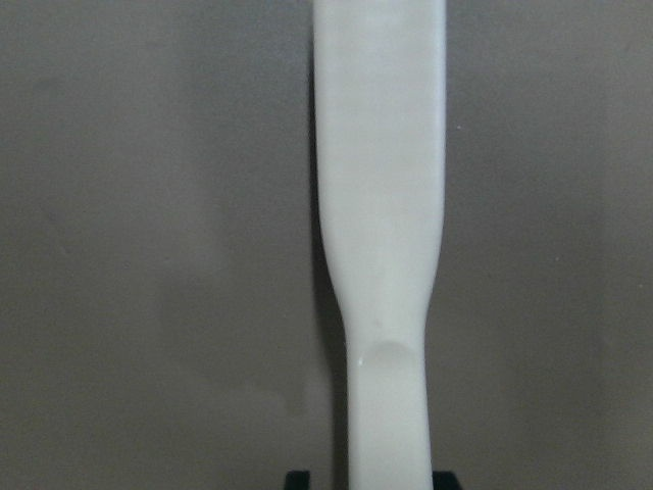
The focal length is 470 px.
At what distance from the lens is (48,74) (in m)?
0.201

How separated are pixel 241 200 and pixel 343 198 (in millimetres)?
54

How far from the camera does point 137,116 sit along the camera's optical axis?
201mm

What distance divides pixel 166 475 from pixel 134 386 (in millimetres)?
42

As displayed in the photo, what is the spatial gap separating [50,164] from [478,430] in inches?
8.56

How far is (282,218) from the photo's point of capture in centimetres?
20.2

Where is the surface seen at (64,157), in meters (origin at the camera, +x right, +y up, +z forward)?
(-0.113, 0.037, 0.203)

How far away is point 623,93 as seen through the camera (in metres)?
0.195

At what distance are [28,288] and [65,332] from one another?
2.5 cm

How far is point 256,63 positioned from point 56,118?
89mm

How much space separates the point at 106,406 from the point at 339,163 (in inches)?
5.85

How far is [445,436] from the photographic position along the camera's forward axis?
205 millimetres

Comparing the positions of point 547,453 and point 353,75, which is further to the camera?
point 547,453

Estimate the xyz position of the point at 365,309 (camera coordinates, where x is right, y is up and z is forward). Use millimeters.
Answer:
(14, -24, 168)

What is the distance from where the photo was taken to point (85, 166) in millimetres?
203

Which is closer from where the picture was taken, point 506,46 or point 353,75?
point 353,75

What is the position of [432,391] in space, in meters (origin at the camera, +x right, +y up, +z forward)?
(0.045, -0.064, 0.204)

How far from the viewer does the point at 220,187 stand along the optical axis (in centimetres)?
20.2

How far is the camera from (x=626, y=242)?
7.81 inches

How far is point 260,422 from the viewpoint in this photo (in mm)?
207
